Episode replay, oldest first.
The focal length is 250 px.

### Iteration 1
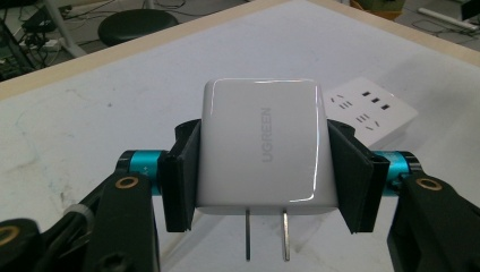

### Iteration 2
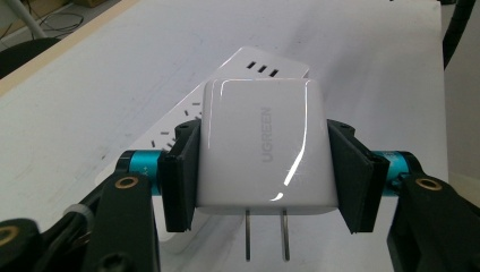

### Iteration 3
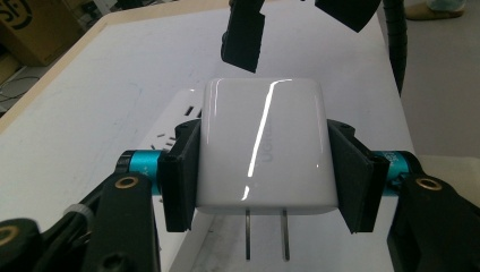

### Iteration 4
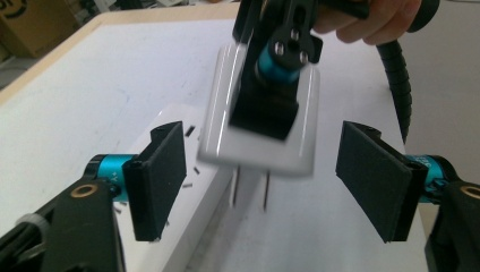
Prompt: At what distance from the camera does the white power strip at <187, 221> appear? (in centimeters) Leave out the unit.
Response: 16.4

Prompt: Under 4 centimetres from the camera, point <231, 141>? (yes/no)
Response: No

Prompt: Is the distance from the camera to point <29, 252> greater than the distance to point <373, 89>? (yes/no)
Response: No

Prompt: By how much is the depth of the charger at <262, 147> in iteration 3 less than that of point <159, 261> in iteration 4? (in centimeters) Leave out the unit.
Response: 5.9

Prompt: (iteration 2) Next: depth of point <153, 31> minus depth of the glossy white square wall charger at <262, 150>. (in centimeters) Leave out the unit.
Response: 30.4

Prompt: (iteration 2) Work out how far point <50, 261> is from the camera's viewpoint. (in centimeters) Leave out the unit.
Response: 5.5

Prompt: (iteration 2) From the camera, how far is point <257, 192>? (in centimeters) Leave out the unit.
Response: 8.9

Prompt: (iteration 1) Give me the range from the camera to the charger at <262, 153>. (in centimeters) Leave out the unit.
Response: 9.3

